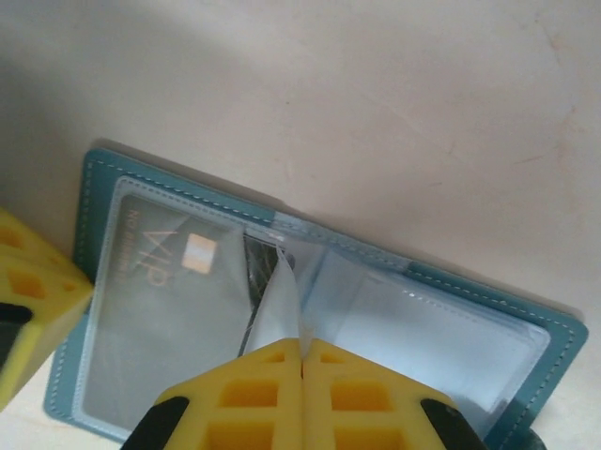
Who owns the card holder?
Can't tell from the photo.
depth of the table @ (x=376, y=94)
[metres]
0.099 m
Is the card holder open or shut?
Open, lying flat.
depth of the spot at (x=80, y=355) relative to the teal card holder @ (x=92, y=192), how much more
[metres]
0.021 m
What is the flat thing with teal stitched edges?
It is a card holder with clear plastic pockets.
